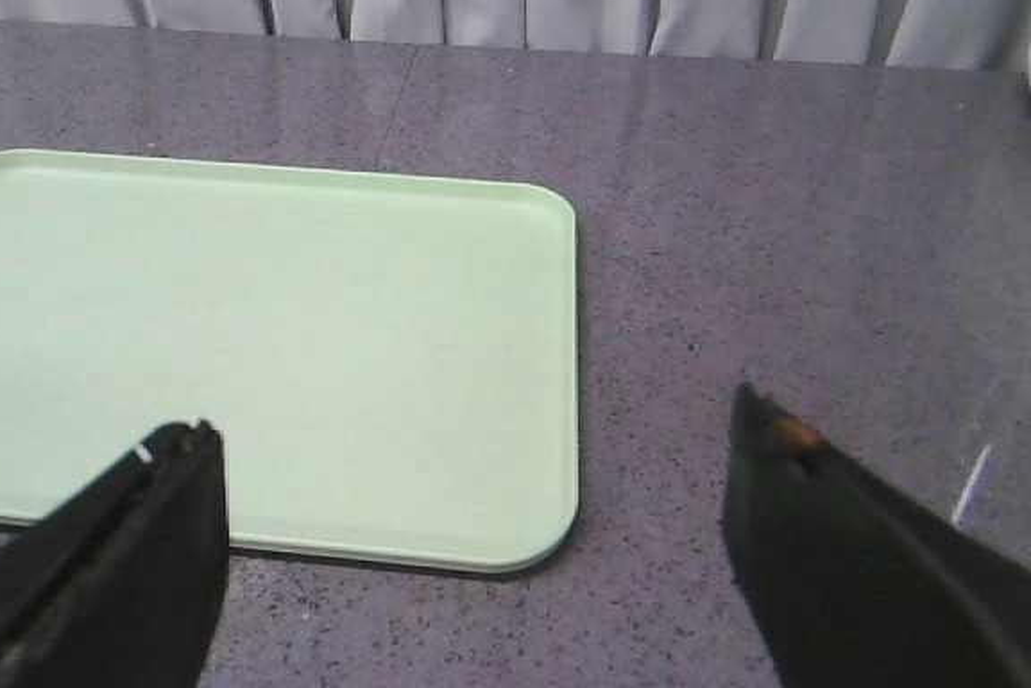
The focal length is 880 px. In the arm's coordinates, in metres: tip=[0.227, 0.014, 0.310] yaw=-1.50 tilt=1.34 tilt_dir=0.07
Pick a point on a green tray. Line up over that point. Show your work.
Green tray: at (369, 328)
Spot straight below the gripper: below the picture
Gap right in the picture ≈ -0.049 m
Gap up in the picture ≈ 0.264 m
Picture right, in the arm's axes = (cos(yaw), sin(yaw)) = (cos(-1.50), sin(-1.50)) = (0.071, -0.997)
Picture up, in the arm's axes = (-sin(yaw), cos(yaw)) = (0.997, 0.071)
Move = gap right · picture right + gap up · picture up = -0.049 · (0.071, -0.997) + 0.264 · (0.997, 0.071) = (0.260, 0.068) m
New position = tip + move = (0.227, 0.014) + (0.260, 0.068) = (0.487, 0.082) m
Distance to move = √(0.260² + 0.068²) = 0.269 m
Lined up already (within 0.02 m)? 0.269 ≥ 0.02, so no
